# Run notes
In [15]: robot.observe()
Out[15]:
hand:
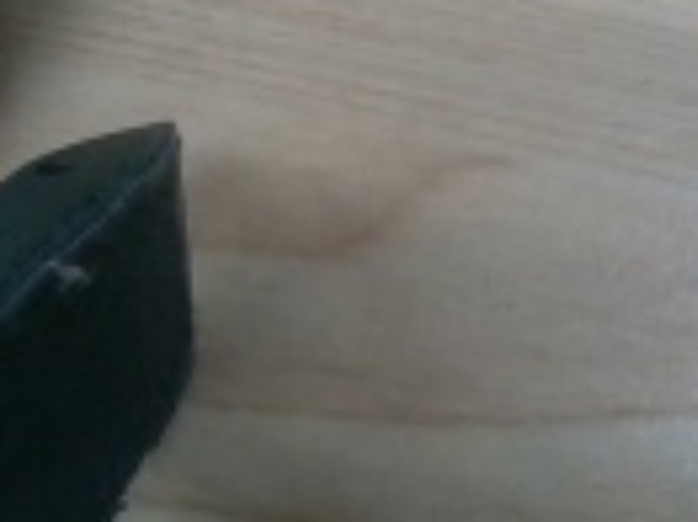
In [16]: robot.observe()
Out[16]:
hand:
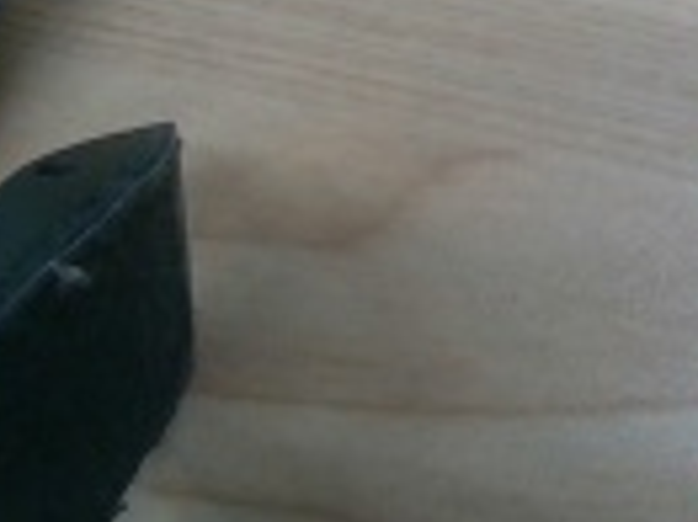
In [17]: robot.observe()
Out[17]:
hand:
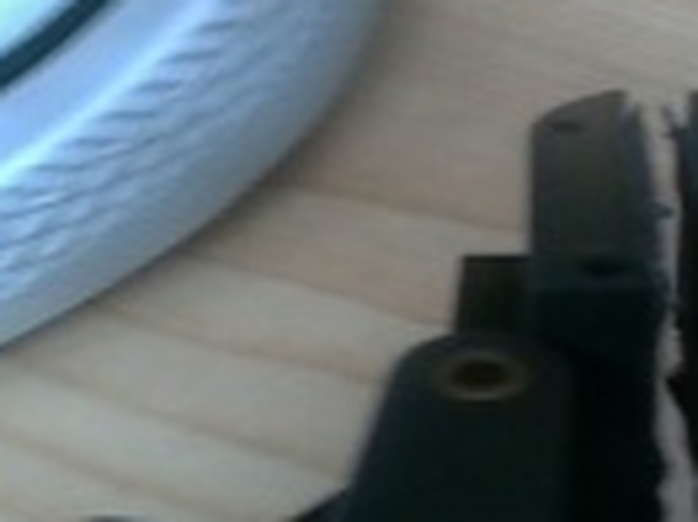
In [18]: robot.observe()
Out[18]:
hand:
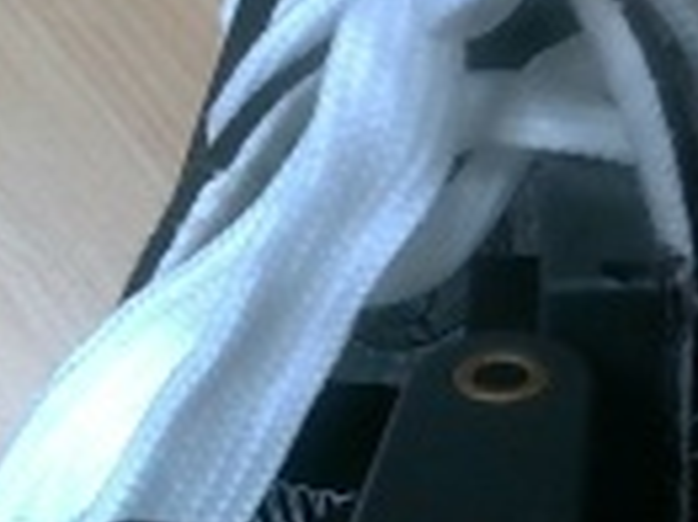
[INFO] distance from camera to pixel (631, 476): 0.084 m.
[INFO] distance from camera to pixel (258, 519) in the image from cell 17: 0.134 m.
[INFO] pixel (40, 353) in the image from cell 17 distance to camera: 0.145 m.
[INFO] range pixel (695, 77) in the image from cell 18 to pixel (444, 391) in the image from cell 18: 0.049 m.
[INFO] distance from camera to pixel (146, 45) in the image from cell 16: 0.122 m.
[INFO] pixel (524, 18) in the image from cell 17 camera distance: 0.152 m.
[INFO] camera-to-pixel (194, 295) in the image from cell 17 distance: 0.146 m.
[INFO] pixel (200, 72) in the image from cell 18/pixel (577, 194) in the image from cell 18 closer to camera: Pixel (577, 194) in the image from cell 18.
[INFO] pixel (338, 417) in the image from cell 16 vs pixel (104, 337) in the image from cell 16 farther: Pixel (338, 417) in the image from cell 16.
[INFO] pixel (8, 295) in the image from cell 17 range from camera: 0.124 m.
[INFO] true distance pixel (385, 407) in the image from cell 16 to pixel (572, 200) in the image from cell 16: 0.026 m.
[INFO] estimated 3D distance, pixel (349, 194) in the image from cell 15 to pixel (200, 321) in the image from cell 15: 0.018 m.
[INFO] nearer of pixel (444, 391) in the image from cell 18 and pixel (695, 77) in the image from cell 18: Pixel (444, 391) in the image from cell 18.
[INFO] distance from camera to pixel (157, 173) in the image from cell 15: 0.088 m.
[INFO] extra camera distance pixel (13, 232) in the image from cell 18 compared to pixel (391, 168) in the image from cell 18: 0.188 m.
